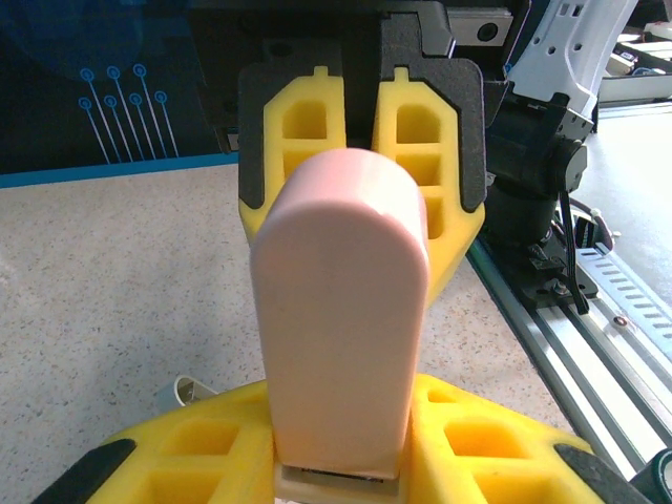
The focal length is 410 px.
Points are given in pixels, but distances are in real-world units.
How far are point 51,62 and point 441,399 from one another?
699mm

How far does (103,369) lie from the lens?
32.9cm

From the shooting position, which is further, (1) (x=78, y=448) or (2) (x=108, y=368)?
(2) (x=108, y=368)

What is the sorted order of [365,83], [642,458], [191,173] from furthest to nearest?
[191,173] → [642,458] → [365,83]

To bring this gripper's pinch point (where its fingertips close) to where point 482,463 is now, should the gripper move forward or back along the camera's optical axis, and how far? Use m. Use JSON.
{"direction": "back", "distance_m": 0.035}

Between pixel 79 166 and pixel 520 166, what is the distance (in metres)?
0.65

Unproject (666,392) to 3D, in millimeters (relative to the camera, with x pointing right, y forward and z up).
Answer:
(236, 289, -101)

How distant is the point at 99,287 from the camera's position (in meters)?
0.41

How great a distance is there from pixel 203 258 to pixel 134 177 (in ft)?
0.81

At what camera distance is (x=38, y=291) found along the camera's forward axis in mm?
407

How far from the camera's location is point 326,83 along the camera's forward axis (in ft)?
0.33

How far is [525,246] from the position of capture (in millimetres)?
401

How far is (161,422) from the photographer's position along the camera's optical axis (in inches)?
2.71

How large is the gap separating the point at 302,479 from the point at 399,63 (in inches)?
3.73

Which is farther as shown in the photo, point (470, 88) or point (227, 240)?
point (227, 240)

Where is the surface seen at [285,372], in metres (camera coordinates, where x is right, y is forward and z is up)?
(-0.007, 0.053, -0.016)

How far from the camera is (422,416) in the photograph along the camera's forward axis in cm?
7.1

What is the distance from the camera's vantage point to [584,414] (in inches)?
11.01

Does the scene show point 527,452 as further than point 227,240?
No

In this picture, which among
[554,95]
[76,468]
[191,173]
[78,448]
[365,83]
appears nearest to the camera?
[76,468]

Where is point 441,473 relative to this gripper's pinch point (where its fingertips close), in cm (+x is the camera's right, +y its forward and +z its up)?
(1.3, -3.7, 0.4)

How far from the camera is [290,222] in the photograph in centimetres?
4.3

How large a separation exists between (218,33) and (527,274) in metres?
0.35

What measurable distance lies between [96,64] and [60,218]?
0.749ft

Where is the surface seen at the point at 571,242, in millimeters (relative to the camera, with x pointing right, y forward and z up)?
(209, 360, 8)

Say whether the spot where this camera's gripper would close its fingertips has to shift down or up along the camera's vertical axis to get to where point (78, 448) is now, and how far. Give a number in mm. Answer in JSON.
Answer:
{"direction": "down", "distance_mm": 101}

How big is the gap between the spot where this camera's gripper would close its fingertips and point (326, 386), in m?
0.04
